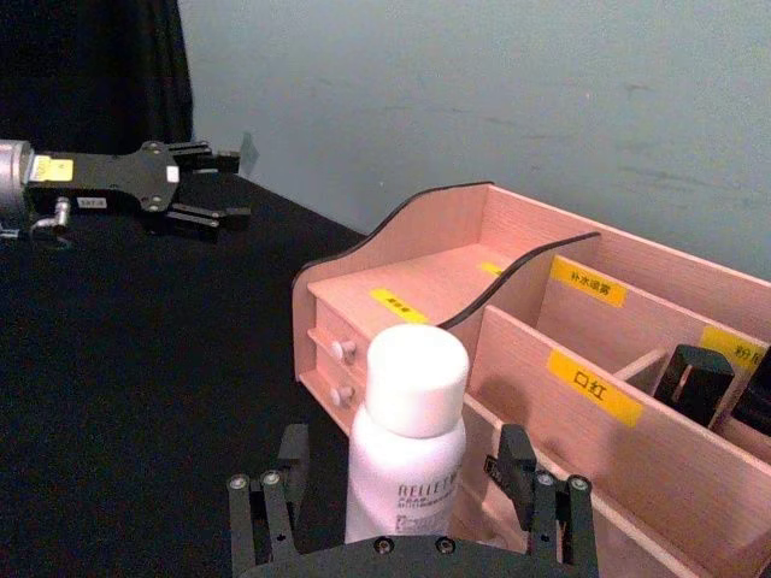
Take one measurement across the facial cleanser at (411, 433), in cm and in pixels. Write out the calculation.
True span: about 4.1 cm
Opposite edges: (352, 431), (465, 436)
Span in pixels = sqrt((465 - 352)^2 + (436 - 431)^2) = 113 px
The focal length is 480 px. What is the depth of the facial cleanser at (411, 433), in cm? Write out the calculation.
Depth = focal length * true span / span in pixels = 480 * 4.1 / 113 = 17.4 cm
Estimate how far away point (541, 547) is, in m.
0.116
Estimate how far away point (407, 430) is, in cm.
15.7
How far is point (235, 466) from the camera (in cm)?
29.5
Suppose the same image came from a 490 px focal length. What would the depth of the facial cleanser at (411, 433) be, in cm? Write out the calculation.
Depth = focal length * true span / span in pixels = 490 * 4.1 / 113 = 17.8 cm
